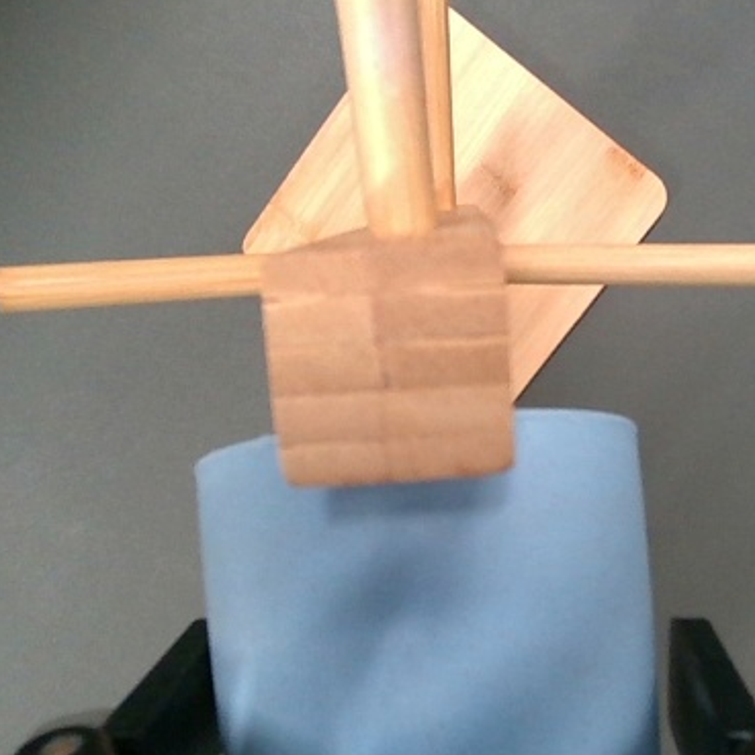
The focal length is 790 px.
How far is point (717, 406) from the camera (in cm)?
44.1
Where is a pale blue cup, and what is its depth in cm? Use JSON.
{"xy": [434, 653], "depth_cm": 11.2}
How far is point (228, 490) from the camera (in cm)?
12.1
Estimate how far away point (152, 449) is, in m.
0.436
